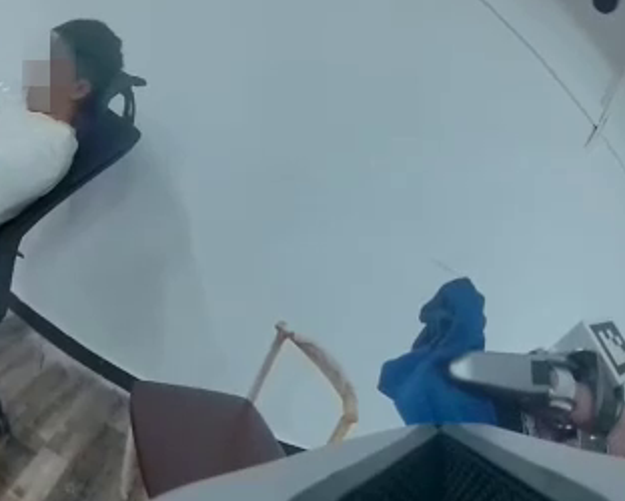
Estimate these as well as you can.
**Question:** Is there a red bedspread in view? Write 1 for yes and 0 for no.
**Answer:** 0

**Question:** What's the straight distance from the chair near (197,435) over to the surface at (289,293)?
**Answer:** The real-world distance between the chair near (197,435) and the surface at (289,293) is approximately 58.8 cm.

